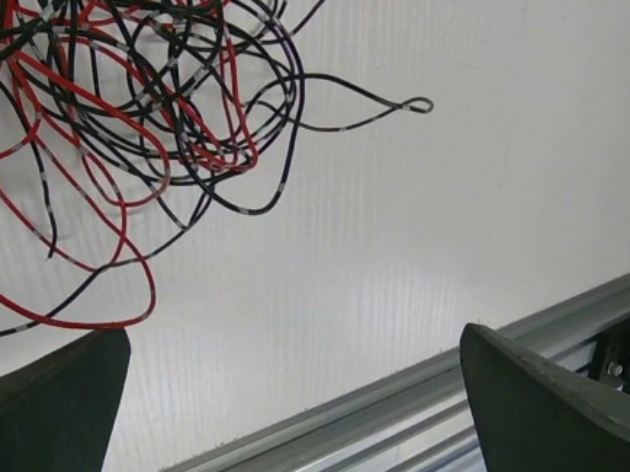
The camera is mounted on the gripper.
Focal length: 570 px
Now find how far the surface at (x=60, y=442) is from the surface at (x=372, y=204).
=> Straight line: 200 millimetres.
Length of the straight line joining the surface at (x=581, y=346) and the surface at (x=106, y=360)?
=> I'd say 444 millimetres.
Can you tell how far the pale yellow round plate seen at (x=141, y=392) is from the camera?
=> I don't see a pale yellow round plate.
